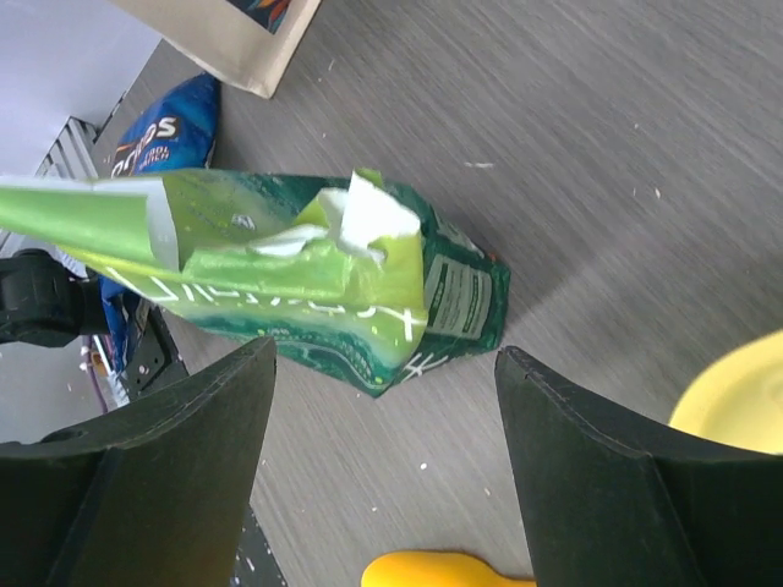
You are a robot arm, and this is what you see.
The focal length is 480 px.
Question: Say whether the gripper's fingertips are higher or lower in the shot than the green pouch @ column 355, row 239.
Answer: The gripper's fingertips are lower in the shot.

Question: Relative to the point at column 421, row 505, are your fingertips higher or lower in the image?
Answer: In the image, the fingertips appear higher than the point at column 421, row 505.

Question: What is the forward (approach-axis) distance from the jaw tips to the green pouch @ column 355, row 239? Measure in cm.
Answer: Roughly 5.2 cm ahead of the tips.

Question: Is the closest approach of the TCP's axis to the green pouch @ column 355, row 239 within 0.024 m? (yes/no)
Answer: Yes

